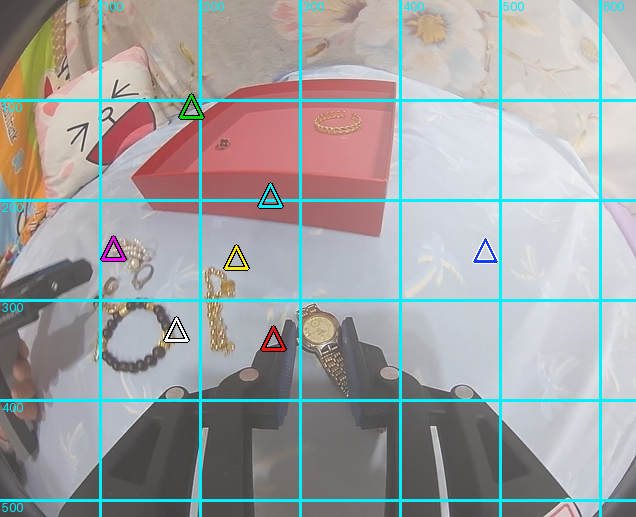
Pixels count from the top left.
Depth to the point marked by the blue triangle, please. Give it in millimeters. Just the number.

155

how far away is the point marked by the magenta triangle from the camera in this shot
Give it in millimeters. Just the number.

178

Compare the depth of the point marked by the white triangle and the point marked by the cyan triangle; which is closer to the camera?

point marked by the white triangle

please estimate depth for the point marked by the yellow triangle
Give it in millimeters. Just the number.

168

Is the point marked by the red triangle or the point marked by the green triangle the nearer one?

point marked by the red triangle

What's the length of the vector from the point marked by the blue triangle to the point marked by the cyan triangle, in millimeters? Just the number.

163

